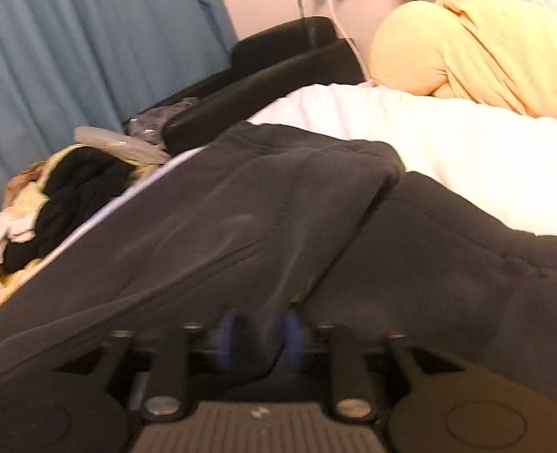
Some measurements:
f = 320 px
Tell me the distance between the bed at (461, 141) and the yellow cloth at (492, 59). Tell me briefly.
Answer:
I'd say 25.6 centimeters.
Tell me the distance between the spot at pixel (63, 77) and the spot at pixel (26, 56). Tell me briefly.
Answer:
I'd say 19.8 centimeters.
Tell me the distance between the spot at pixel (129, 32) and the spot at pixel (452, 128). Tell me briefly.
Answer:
I'd say 136.7 centimeters.
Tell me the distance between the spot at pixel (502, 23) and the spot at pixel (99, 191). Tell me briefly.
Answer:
I'd say 96.1 centimeters.
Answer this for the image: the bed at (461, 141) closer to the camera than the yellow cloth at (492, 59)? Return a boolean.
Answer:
true
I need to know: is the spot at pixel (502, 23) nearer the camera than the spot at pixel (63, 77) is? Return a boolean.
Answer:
true
